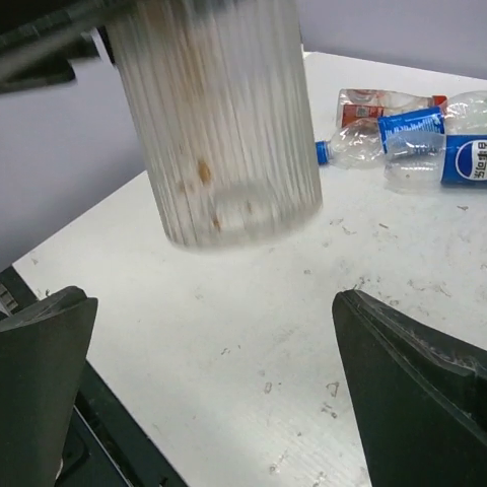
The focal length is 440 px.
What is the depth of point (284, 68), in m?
0.117
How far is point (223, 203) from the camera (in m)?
0.124
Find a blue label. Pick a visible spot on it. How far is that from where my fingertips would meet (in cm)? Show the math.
Where the fingertips would meet: at (212, 297), depth ≈ 14.9 cm
Blue label: at (482, 156), depth ≈ 49.1 cm
Forward = object depth - fingertip depth = 49.1 - 14.9 = 34.2 cm
Right of the fingertips ≈ 29.7 cm
Down from the fingertips ≈ -11.5 cm
Total distance = sqrt(forward^2 + right^2 + down^2) = sqrt(34.2^2 + 29.7^2 + (-11.5)^2) = 46.7 cm
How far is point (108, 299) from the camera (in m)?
0.549
